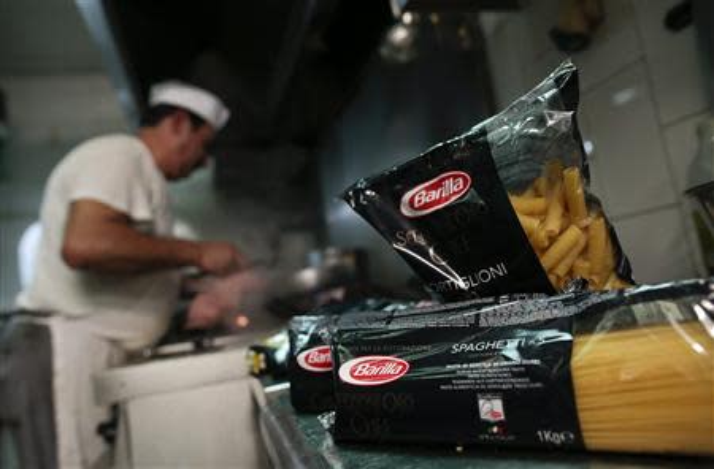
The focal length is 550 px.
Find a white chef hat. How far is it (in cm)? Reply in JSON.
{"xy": [191, 100], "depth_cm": 160.4}
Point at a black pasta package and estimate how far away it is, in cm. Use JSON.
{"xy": [502, 205], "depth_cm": 56.9}
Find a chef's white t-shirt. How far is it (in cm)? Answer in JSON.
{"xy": [100, 290], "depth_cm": 134.4}
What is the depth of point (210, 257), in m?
1.401
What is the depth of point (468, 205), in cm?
58.1
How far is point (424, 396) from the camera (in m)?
0.524
